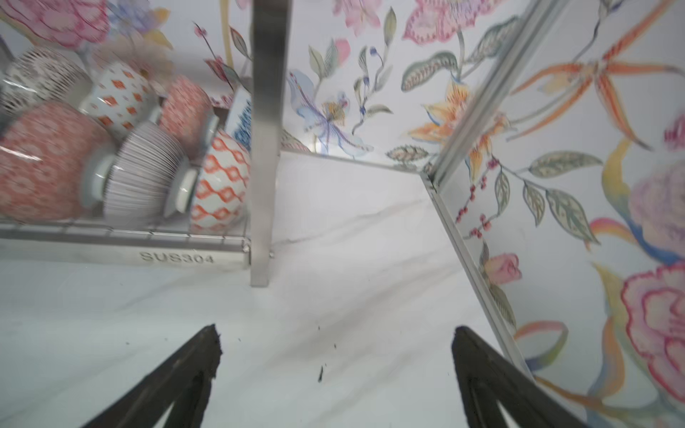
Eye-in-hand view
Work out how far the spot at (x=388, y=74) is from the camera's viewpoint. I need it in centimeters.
46.6
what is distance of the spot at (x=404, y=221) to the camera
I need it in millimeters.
435
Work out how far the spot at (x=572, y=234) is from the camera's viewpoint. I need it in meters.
0.319
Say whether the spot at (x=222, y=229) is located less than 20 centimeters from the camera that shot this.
No
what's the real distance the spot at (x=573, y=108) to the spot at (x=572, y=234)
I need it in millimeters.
167
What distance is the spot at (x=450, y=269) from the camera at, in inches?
15.0
